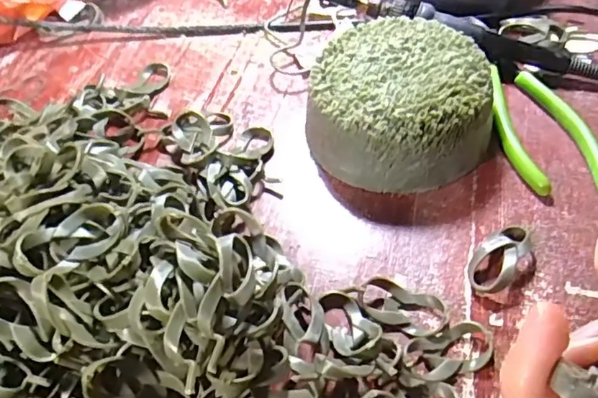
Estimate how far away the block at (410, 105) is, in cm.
32.8
